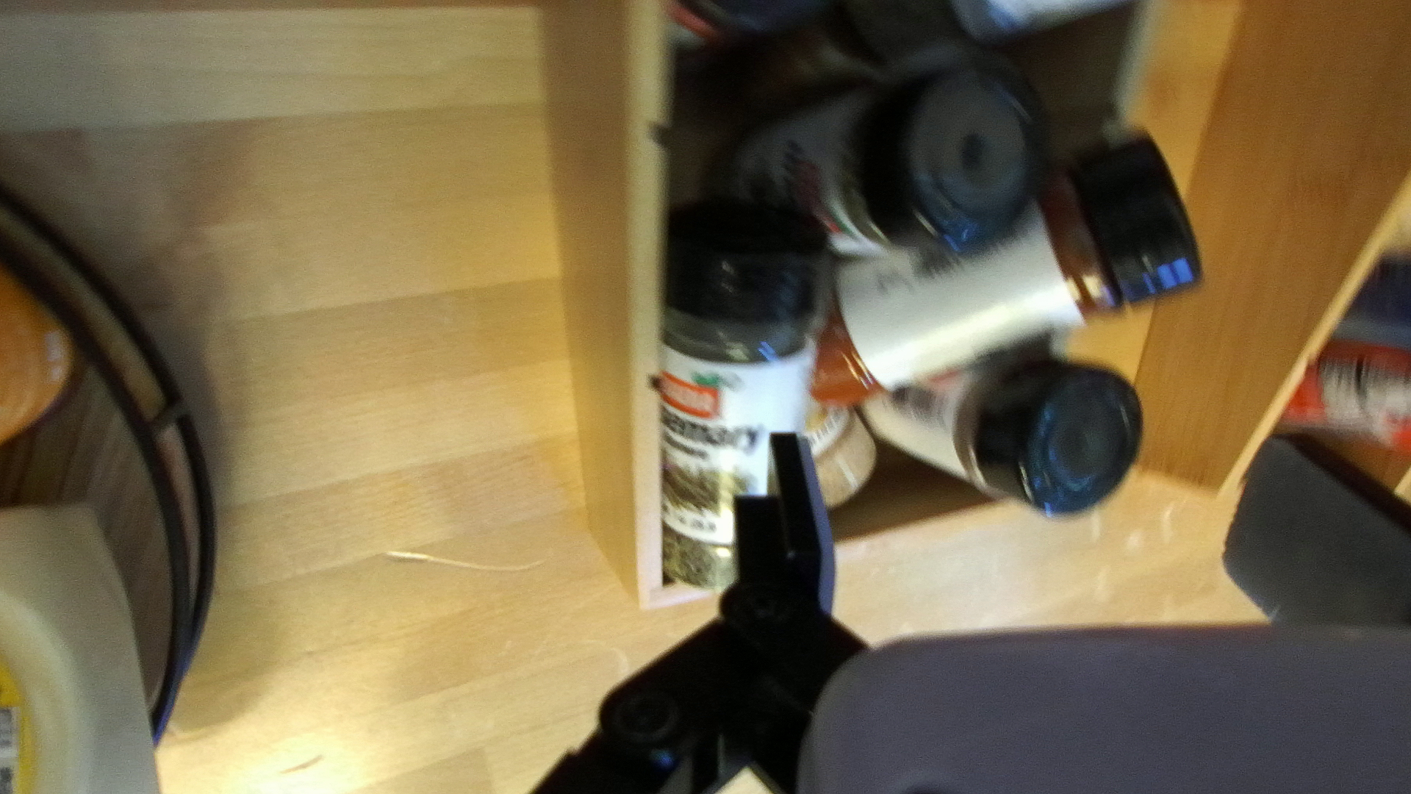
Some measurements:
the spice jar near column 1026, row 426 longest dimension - 8cm
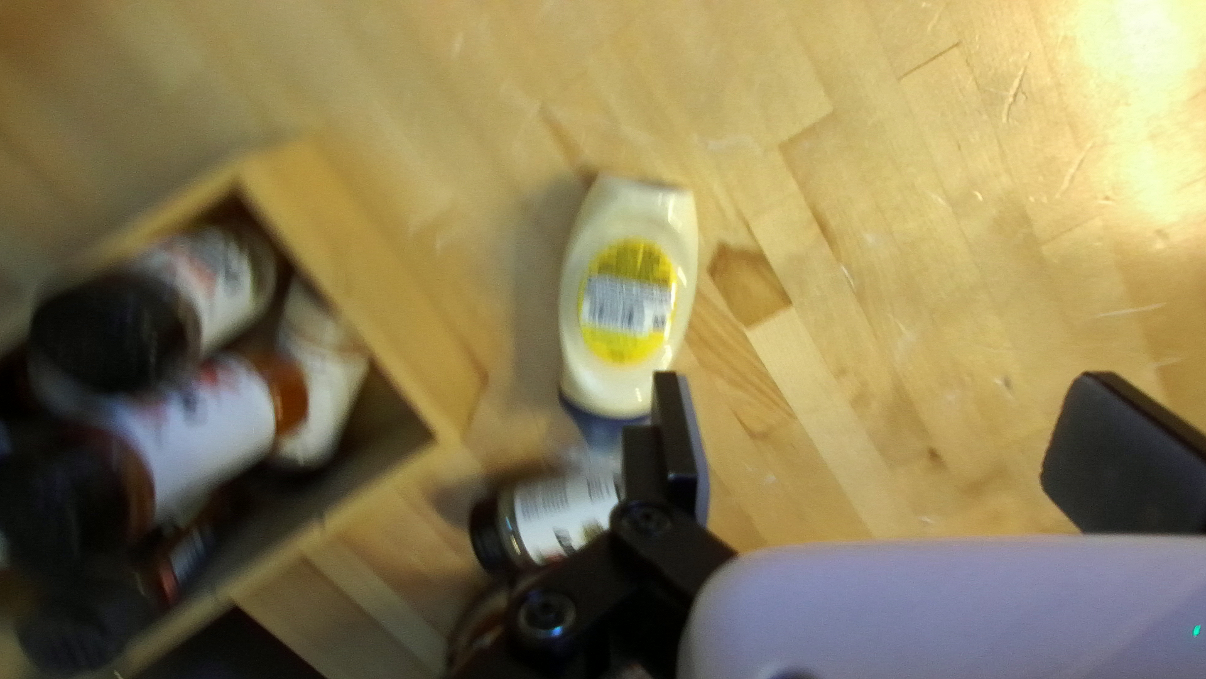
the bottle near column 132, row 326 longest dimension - 10cm
